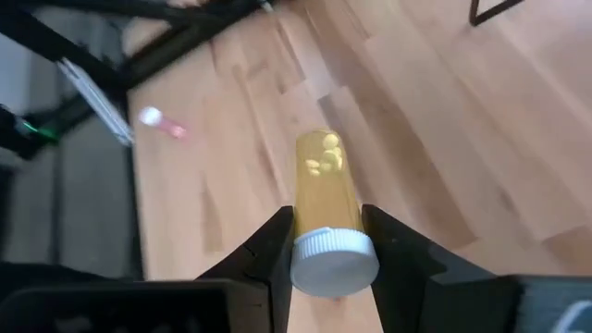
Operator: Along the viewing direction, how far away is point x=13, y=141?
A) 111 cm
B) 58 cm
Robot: B
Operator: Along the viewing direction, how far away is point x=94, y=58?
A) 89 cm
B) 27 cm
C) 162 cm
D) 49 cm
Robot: D
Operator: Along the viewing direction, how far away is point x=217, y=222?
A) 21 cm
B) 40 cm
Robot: B
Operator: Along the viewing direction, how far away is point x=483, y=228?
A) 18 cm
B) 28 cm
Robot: B
